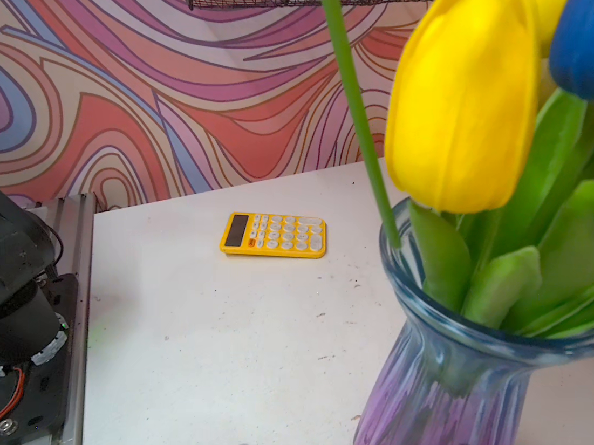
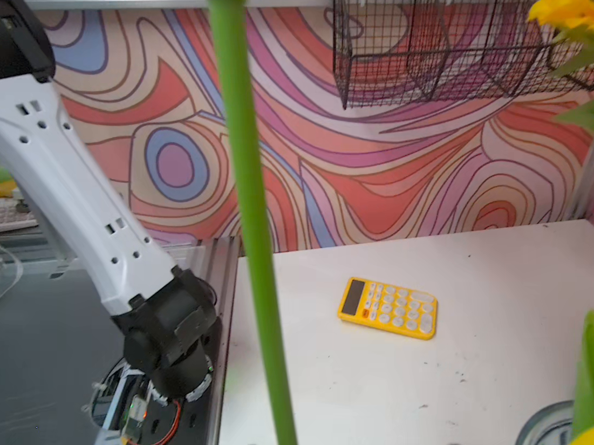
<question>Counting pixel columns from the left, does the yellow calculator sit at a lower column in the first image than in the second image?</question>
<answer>yes</answer>
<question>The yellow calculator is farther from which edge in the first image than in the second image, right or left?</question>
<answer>right</answer>
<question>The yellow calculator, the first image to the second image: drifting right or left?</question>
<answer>right</answer>
